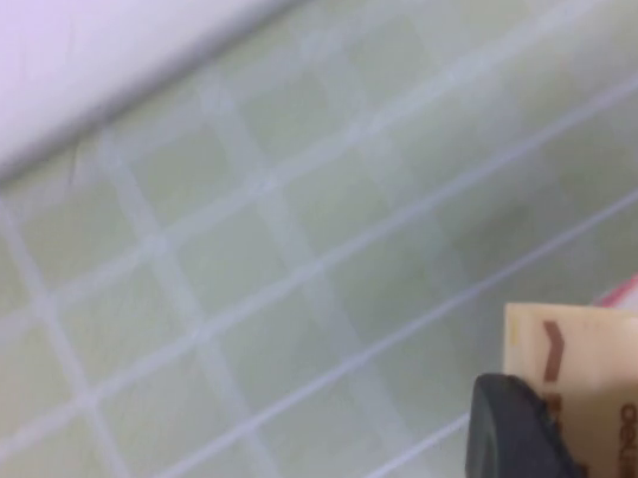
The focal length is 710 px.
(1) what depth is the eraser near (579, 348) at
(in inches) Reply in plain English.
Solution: I'd estimate 4.2in.
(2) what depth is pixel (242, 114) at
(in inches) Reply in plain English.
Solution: I'd estimate 12.3in.
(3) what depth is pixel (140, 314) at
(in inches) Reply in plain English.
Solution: I'd estimate 11.5in.
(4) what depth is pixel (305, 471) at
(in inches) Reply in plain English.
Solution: I'd estimate 10.9in.
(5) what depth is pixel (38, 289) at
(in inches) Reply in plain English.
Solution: I'd estimate 11.6in.
